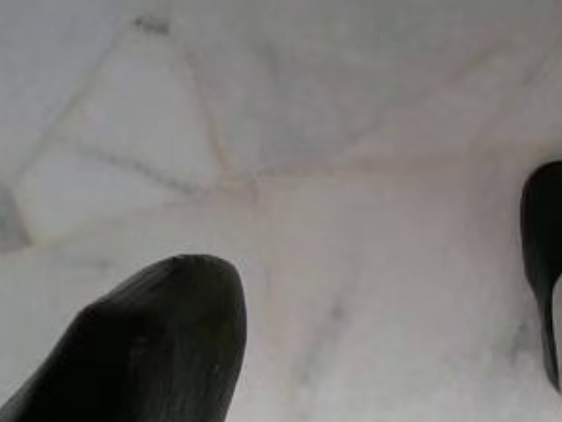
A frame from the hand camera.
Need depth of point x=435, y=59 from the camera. about 25.6 inches
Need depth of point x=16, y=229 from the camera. about 30.3 inches
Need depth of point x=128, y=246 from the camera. about 29.0 inches
